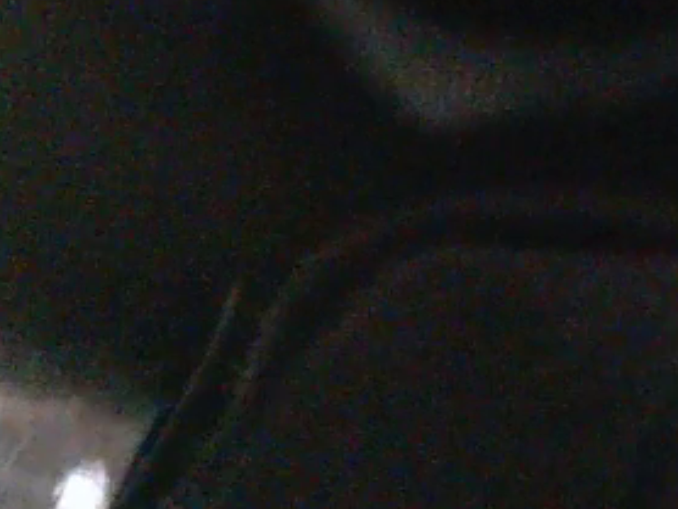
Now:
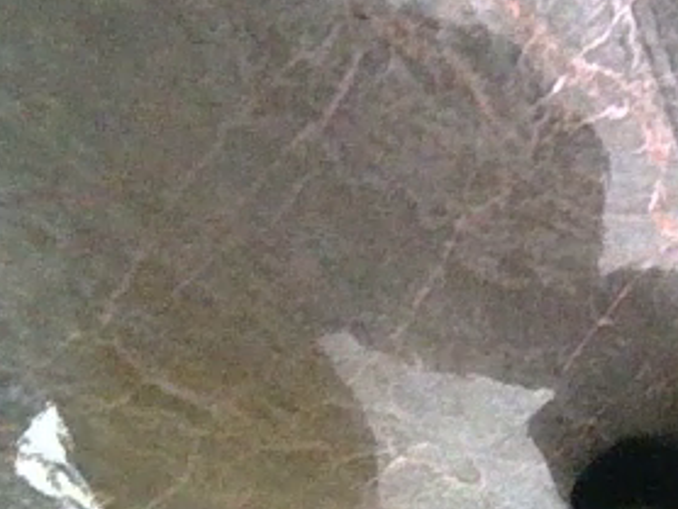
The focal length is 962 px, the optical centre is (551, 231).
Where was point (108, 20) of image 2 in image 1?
out of view
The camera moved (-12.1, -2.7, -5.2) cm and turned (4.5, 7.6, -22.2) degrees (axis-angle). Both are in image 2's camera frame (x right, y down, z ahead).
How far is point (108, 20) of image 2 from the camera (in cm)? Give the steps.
Match in image 1: out of view, so can't triangulate
Estimated depth ≈ 7.4 cm
